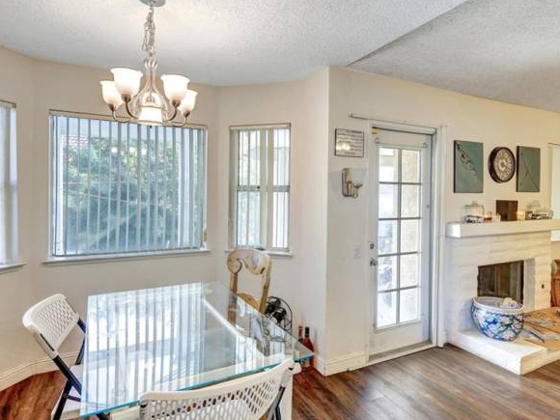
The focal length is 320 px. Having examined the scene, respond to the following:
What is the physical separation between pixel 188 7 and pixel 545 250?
4407mm

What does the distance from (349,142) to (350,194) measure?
1.39ft

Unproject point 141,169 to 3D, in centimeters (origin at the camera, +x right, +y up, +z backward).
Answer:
(-120, 36, -278)

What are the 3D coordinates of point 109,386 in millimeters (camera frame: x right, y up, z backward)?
(-647, -667, -1246)

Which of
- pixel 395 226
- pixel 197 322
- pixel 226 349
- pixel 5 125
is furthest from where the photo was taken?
pixel 395 226

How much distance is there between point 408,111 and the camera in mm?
2916

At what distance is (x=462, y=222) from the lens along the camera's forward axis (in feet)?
10.8

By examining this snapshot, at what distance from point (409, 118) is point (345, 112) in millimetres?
735

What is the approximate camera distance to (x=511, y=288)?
3.78m

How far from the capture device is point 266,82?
9.48 feet

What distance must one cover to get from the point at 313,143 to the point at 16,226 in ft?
7.69

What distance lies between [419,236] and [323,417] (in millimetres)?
1846

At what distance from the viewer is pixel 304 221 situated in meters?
2.84

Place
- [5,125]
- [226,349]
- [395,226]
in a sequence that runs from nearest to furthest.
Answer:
[226,349], [5,125], [395,226]

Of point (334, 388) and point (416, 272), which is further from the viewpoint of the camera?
point (416, 272)

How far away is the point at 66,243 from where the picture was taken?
260 cm

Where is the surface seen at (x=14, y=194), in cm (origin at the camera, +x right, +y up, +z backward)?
(-195, 12, -236)

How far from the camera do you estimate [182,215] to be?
9.83 ft

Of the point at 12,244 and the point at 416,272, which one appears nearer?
the point at 12,244

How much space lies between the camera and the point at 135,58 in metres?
2.35

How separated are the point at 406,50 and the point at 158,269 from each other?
8.85 ft

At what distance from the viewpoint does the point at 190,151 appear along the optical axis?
2970mm

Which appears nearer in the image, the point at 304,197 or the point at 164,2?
the point at 164,2
